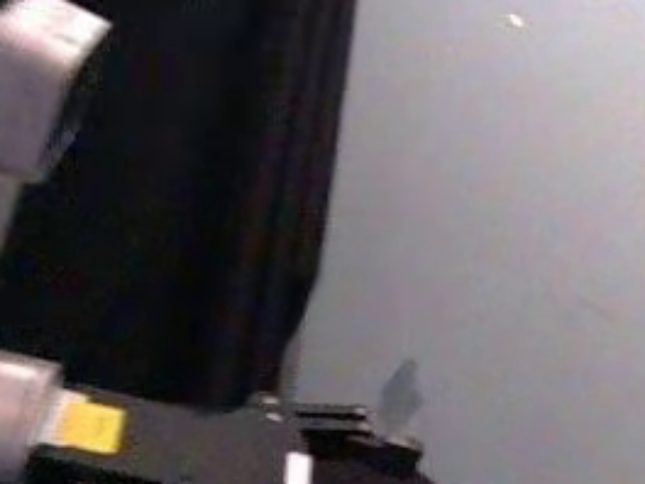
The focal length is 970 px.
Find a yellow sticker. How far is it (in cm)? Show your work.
Position in the image: (89, 426)
Edge pixels: (60, 419), (122, 432)
Apparent size = √((122 − 60)² + (432 − 419)²) = 63 px
True size ≈ 2.2 cm
Distance = focal length × true size / apparent size = 970 × 2.2 / 63 = 33.9 cm
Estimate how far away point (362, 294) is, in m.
0.921
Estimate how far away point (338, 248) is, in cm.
97.1
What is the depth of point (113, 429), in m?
0.351
